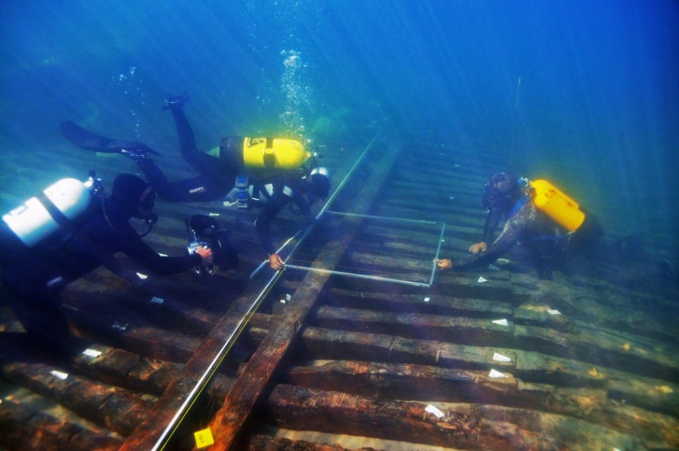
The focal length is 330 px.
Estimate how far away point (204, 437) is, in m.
2.535
